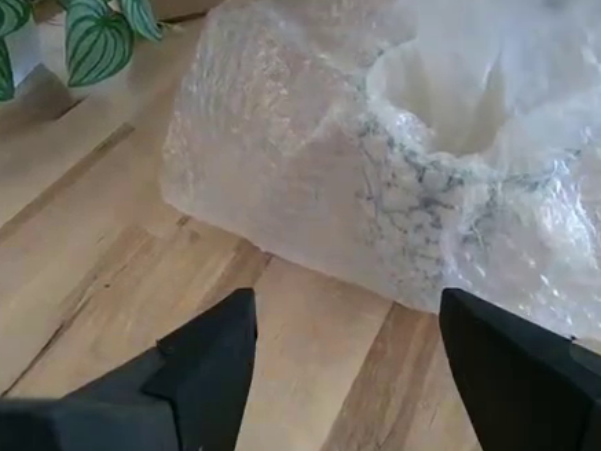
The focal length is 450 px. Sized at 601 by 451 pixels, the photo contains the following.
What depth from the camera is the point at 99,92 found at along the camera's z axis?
13.30 inches

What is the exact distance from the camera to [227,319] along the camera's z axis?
85mm

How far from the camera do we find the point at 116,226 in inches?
10.35

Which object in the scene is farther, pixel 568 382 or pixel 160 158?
pixel 160 158

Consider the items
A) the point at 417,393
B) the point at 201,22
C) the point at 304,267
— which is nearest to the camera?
the point at 417,393

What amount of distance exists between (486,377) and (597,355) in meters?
0.020

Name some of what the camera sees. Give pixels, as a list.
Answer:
- mug (440, 162)

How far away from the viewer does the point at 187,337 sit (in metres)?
0.078

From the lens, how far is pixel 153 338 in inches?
8.66

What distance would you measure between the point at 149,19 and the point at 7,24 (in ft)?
0.305

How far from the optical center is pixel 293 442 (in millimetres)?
190

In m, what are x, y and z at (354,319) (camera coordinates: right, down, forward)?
(0.027, 0.048, 0.225)

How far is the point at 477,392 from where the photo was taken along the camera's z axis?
0.283 ft

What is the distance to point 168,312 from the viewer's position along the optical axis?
9.01 inches

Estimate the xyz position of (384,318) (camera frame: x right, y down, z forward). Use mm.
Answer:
(43, 47, 226)

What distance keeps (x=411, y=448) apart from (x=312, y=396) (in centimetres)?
4.8

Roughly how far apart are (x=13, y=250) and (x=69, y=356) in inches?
3.12

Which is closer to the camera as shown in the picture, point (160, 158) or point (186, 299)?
point (186, 299)
